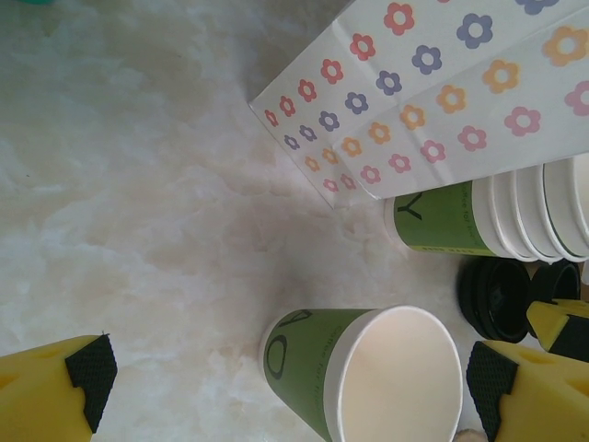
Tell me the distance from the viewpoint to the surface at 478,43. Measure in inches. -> ~6.0 inches
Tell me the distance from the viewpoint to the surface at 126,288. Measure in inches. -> ~8.7 inches
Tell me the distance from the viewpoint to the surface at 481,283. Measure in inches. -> ~13.8 inches
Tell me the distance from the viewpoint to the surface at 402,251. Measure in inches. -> ~13.5 inches
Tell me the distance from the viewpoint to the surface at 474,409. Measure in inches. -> ~14.7 inches
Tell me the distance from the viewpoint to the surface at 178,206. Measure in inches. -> ~9.5 inches
